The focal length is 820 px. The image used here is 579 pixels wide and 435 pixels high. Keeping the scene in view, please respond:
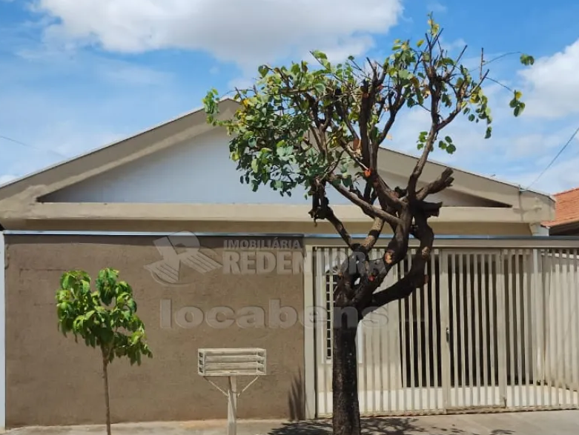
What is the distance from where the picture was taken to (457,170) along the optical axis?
1422 centimetres

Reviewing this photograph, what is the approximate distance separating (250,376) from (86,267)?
2.70m

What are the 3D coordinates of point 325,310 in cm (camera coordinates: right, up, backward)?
(53, -135, -1186)

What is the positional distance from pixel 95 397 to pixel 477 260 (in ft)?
19.3

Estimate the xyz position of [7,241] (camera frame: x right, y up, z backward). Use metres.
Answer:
(-3.74, -0.33, -10.84)

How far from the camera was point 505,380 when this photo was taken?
1222 centimetres

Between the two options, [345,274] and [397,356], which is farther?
[397,356]

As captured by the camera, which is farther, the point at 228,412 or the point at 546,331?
the point at 546,331

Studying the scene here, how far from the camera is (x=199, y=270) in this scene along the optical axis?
1143 cm

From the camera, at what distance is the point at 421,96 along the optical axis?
9945mm

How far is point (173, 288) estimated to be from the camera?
11.4 metres

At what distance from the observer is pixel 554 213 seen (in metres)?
14.4

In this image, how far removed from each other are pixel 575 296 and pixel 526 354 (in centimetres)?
121

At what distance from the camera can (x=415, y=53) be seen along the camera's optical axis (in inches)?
381

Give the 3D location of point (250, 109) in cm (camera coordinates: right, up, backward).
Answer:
(-47, 128, -988)

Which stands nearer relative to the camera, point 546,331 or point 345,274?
point 345,274

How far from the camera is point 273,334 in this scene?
1155cm

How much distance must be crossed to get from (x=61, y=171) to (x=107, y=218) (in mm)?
1035

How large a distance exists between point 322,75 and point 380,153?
4.22m

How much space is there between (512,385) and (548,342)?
86 cm

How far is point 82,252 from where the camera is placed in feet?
36.5
